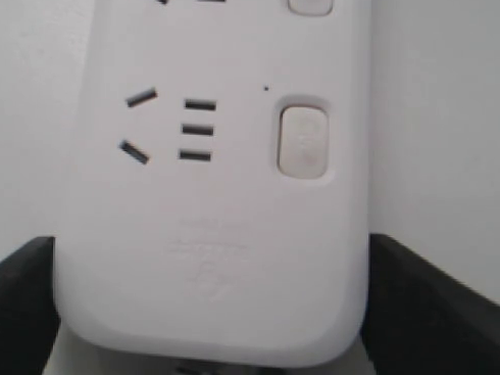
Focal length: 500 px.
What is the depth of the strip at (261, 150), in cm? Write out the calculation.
True span ~ 6.8 cm
Edge pixels: (78, 148), (367, 152)
Span in the image = sqrt((367 - 78)**2 + (152 - 148)**2) = 289 px
Depth = focal length * true span / span in the image = 500 * 6.8 / 289 = 11.8 cm
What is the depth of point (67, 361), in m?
0.131
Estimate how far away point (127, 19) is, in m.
0.127
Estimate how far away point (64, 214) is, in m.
0.113
